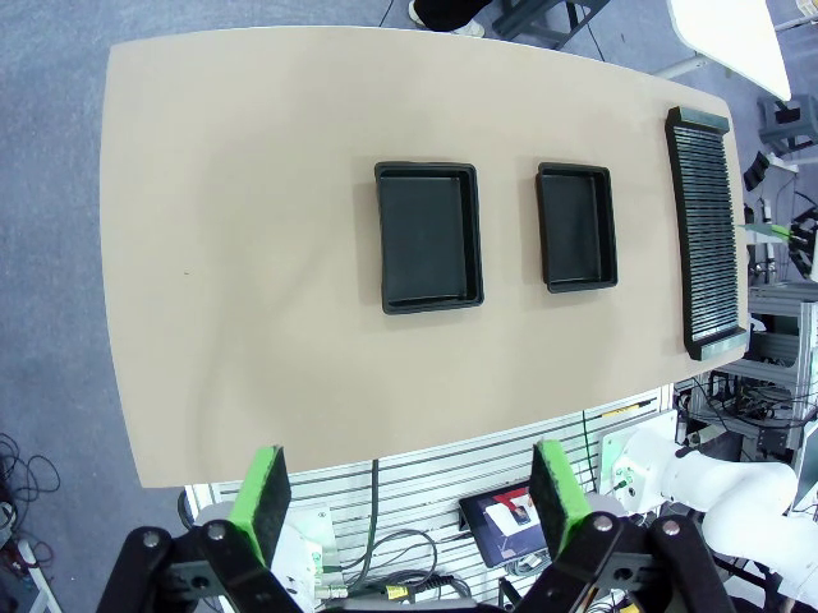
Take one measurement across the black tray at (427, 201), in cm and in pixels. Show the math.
True size: about 18.9 cm
Opposite edges: (424, 164), (433, 309)
Apparent size = sqrt((433 - 424)^2 + (309 - 164)^2) = 145 px
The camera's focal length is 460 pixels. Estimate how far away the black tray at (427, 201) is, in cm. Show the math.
Depth = focal length * true size / apparent size = 460 * 18.9 / 145 = 60.0 cm
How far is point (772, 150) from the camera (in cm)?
229.0
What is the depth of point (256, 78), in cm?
51.5
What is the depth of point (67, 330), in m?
1.18
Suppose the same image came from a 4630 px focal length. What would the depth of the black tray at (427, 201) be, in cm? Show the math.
Depth = focal length * true size / apparent size = 4630 * 18.9 / 145 = 603.5 cm
